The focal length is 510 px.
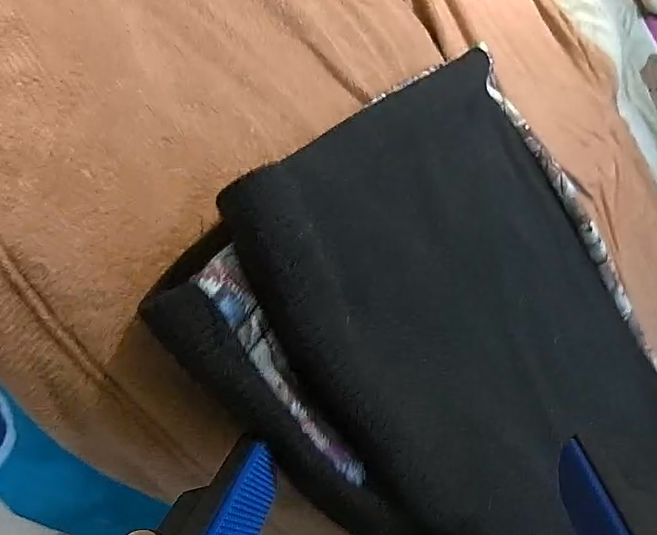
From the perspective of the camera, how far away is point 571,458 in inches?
3.54

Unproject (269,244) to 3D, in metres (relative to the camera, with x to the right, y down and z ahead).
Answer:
(-0.014, -0.006, 0.122)

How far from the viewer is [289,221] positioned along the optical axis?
0.127 meters

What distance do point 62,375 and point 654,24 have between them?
1997 mm

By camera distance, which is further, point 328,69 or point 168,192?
point 328,69

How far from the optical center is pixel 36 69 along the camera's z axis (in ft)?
0.382

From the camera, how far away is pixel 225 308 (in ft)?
0.364

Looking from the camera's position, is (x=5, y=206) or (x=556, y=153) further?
(x=556, y=153)

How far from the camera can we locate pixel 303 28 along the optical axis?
0.212 m

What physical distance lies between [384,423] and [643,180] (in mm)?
774

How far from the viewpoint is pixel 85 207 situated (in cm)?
11.8

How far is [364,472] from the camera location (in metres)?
0.131

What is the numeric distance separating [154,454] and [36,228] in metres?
0.063

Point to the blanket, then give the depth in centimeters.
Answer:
(75, 20), 13.0 centimeters

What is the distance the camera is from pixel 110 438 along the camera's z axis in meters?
0.114

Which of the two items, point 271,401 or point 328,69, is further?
point 328,69

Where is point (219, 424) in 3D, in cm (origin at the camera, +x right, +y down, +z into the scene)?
(-2.9, 4.0, 12.6)

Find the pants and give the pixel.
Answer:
(450, 294)

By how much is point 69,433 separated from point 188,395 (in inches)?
1.33
